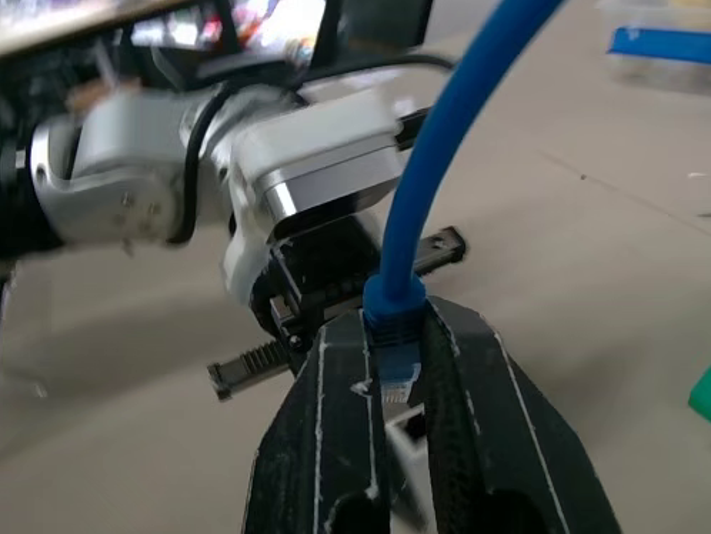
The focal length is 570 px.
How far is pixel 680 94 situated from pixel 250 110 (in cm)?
36.9

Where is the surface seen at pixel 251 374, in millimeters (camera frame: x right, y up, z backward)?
(-50, -52, -272)

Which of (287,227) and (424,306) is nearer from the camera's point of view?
(424,306)

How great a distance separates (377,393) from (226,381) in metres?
0.217

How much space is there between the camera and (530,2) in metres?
0.063

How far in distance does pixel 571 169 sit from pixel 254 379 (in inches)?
10.34

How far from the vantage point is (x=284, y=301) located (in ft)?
0.696

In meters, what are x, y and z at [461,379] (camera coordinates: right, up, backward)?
(0.013, -0.014, -0.072)

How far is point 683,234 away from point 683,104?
172 millimetres

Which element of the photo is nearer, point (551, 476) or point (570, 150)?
point (551, 476)

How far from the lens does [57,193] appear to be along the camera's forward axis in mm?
246

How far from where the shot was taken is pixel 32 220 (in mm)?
259

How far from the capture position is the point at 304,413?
0.224ft

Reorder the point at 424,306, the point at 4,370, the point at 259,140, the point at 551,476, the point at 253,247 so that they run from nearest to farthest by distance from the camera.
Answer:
1. the point at 551,476
2. the point at 424,306
3. the point at 259,140
4. the point at 253,247
5. the point at 4,370

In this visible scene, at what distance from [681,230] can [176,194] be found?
27.1 centimetres

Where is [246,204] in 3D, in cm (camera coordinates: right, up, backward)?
(-3.9, 2.2, -19.9)

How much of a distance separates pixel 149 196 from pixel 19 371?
0.152m

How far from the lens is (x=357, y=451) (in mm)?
62

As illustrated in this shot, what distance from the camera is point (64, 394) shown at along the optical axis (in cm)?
29.5

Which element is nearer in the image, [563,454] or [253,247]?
[563,454]

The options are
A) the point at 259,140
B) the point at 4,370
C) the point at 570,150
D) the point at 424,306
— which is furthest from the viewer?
the point at 570,150

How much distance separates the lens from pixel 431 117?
0.241 ft

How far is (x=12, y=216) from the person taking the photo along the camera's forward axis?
0.256 m
